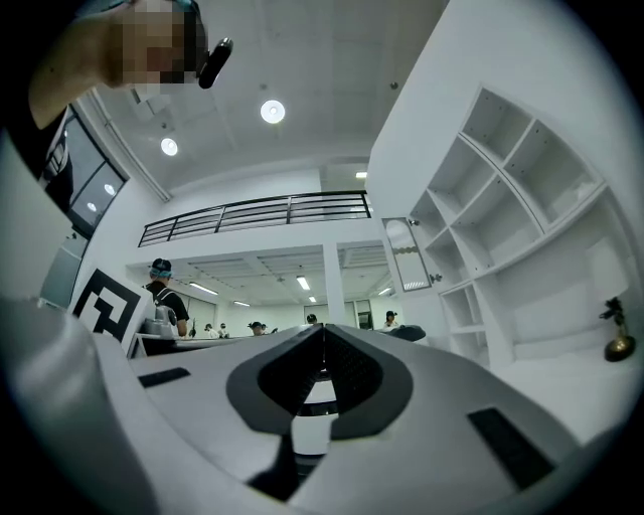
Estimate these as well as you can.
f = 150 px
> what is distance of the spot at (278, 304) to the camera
5.543 meters or so.
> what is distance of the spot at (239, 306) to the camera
5.361 meters or so.
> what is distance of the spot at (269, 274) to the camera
3.577 meters or so.
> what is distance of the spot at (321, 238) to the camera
2.333 meters or so.
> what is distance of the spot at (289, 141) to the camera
3.739 meters or so.
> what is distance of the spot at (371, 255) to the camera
3.291 meters or so.
